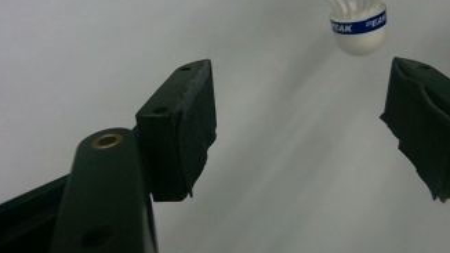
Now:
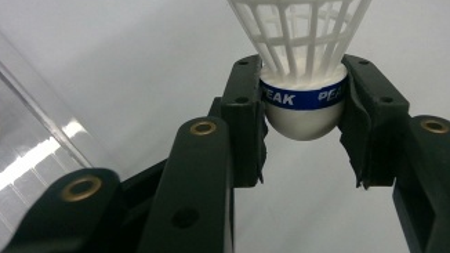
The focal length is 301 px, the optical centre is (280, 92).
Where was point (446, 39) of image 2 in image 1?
hidden
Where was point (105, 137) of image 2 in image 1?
hidden
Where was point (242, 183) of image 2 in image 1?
on the gripper
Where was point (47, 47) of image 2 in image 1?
out of view
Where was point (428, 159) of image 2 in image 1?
on the gripper
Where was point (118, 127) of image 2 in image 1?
hidden
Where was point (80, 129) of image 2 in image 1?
out of view
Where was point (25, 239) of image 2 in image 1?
on the gripper
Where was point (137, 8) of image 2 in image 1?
[58, 70]
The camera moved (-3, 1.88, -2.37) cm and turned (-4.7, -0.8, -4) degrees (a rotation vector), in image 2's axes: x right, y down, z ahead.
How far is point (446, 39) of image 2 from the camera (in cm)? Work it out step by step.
Same point in image 1: hidden, so can't triangulate
Depth: about 24.7 cm
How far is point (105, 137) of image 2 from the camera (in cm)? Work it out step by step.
Same point in image 1: hidden, so can't triangulate
Depth: about 16.2 cm
